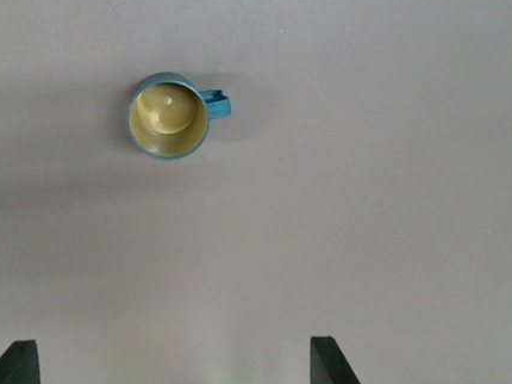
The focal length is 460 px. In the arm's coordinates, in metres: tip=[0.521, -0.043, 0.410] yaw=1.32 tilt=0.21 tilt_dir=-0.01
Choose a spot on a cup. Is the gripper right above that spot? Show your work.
Cup: at (169, 117)
Spot straight below the gripper: (174, 123)
Error right in the picture ≈ -0.006 m
Error up in the picture ≈ 0.007 m
Picture right, in the arm's axes = (cos(yaw), sin(yaw)) = (cos(1.32), sin(1.32)) = (0.248, 0.969)
Picture up, in the arm's axes = (-sin(yaw), cos(yaw)) = (-0.969, 0.248)
Move = error right * picture right + error up * picture up = -0.006 * (0.248, 0.969) + 0.007 * (-0.969, 0.248) = (-0.008, -0.004) m
New position = tip + move = (0.521, -0.043) + (-0.008, -0.004) = (0.513, -0.047) m
Length of the move = sqrt((-0.008)^2 + (-0.004)^2) = 0.009 m
Lined up (within 0.02 m)? 0.009 < 0.02, so yes
